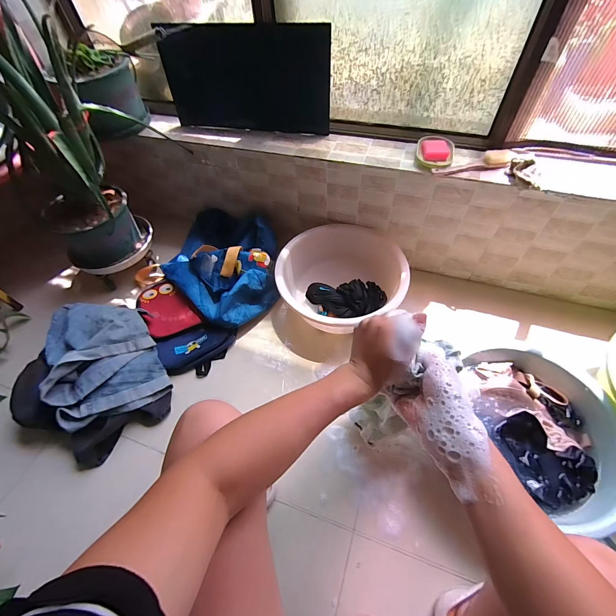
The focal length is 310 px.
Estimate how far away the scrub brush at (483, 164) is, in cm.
78.3
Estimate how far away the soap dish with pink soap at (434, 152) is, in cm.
83.4
